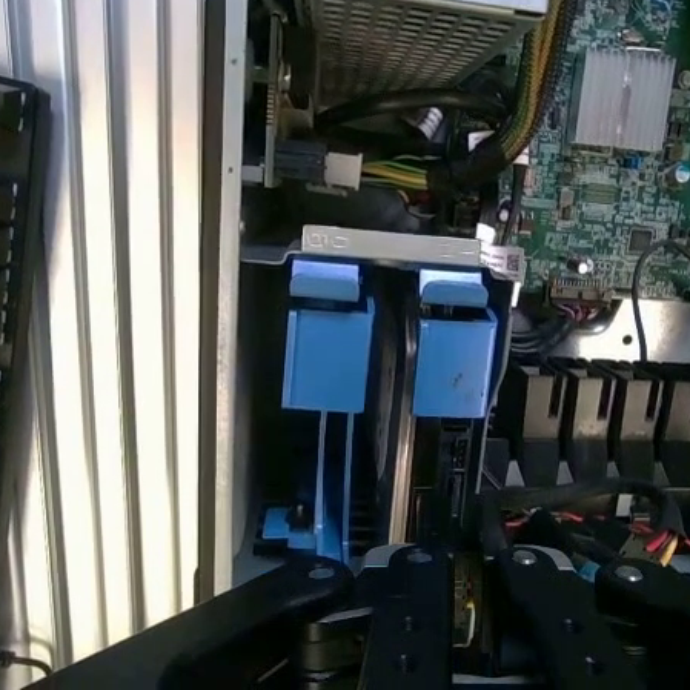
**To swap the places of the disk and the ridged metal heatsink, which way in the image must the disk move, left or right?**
Right.

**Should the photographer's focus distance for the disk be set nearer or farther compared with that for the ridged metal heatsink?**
Nearer.

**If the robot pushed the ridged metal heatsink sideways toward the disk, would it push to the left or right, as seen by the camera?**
Left.

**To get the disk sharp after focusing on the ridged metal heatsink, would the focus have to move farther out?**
No.

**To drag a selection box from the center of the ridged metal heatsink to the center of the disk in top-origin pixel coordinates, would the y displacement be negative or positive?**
Positive.

